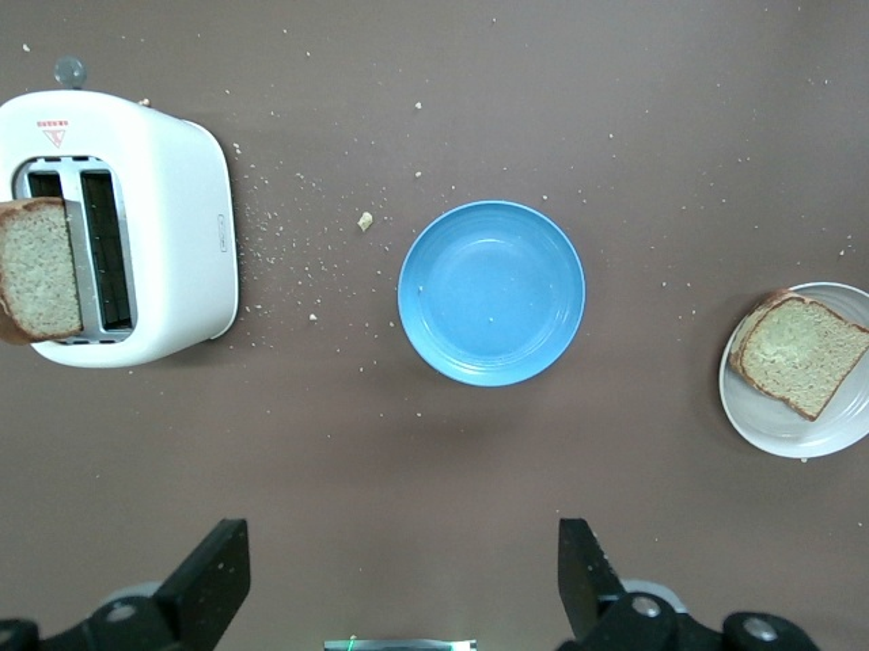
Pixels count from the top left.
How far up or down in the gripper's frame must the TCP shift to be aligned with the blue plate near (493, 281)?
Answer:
Up: 8.0 centimetres.
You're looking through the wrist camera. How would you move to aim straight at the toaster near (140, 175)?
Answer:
Left: 22.6 centimetres, up: 16.3 centimetres.
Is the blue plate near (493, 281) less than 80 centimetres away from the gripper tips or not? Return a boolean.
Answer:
True
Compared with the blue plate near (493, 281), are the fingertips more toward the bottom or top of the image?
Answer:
Bottom.
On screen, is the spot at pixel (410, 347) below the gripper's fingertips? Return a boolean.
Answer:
False.
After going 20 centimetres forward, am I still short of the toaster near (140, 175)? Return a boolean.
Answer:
True
